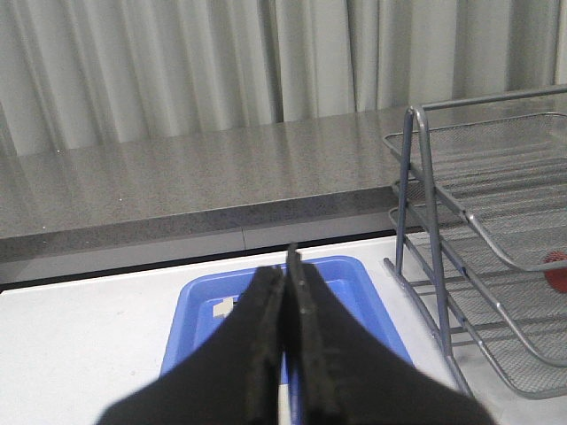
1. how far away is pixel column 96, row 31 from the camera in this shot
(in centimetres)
113.6 cm.
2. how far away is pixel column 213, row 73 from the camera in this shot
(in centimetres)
117.9 cm.
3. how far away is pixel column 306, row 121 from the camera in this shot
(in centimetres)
122.7 cm.
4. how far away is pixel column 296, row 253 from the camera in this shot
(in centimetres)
13.2 cm.
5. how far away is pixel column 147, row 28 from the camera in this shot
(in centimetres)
113.5 cm.
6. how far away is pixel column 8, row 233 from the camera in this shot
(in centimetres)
72.5 cm.
